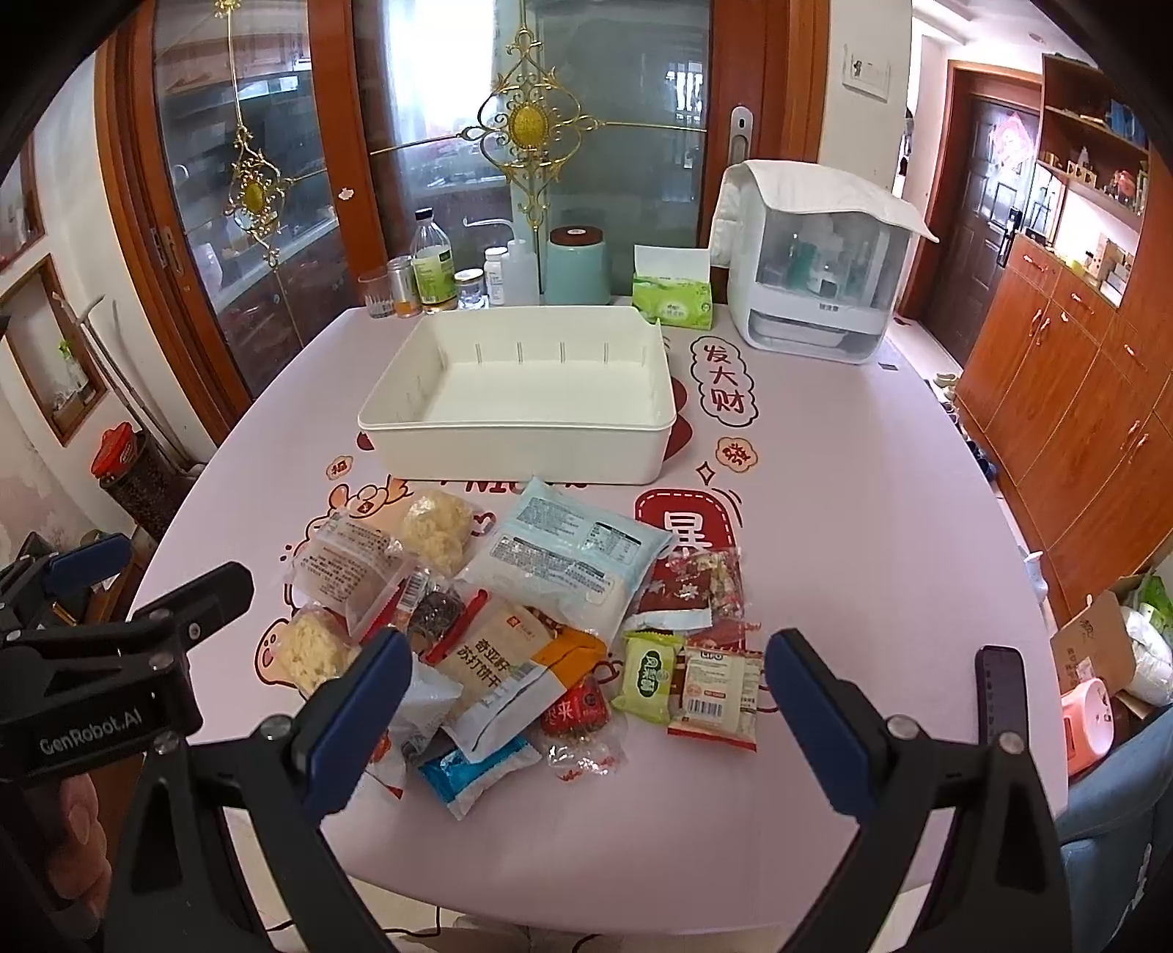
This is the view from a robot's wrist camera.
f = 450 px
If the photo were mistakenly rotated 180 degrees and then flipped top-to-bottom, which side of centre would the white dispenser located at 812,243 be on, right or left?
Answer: left
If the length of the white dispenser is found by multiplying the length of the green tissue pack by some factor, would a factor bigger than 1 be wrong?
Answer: no
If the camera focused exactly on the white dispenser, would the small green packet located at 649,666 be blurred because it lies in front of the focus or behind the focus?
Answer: in front of the focus
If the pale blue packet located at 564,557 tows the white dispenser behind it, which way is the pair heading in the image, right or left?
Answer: left
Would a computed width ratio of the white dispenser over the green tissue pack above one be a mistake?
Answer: no
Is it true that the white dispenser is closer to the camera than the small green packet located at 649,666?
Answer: no
